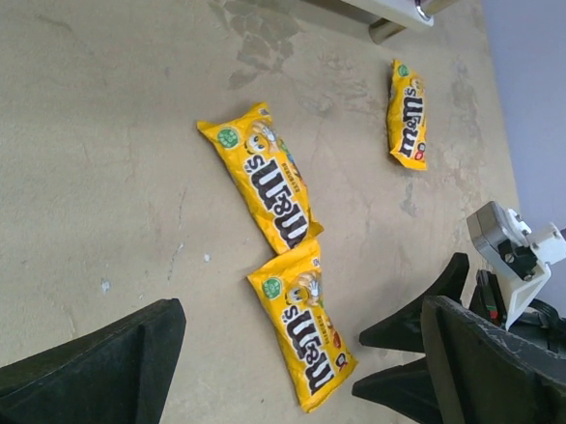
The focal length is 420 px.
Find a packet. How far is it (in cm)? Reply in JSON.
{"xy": [251, 149], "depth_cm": 31.4}
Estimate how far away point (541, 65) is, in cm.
70.8
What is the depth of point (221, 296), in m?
0.306
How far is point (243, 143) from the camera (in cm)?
31.0
